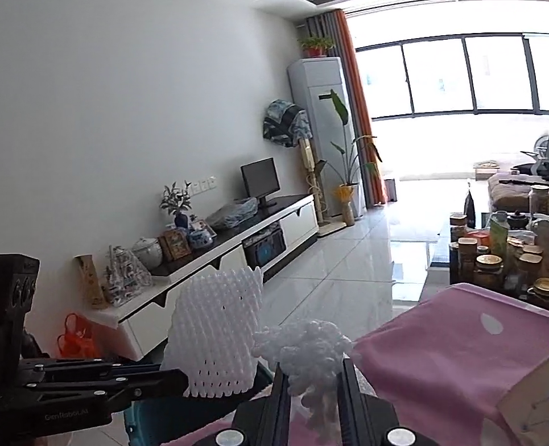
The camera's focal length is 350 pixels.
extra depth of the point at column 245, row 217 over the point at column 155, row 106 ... 0.38 meters
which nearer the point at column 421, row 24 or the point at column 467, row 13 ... the point at column 467, row 13
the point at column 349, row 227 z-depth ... 3.01 meters
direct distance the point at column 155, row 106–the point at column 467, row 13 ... 3.34 meters
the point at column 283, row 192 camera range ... 3.02 meters
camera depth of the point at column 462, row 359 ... 0.25 meters
